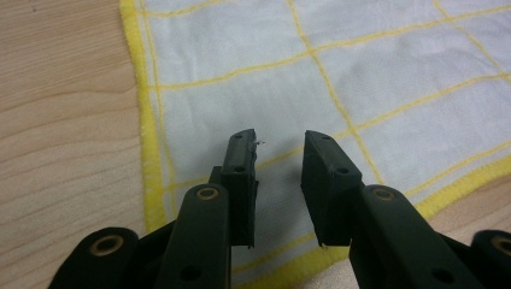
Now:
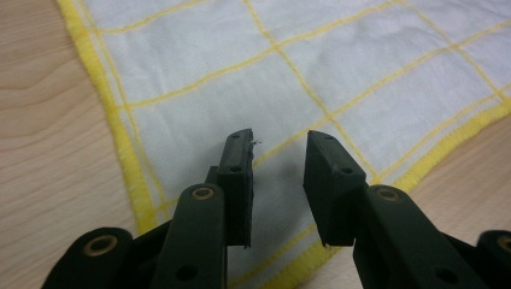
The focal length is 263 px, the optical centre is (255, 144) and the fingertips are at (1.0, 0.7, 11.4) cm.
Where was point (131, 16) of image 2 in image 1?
[179, 3]
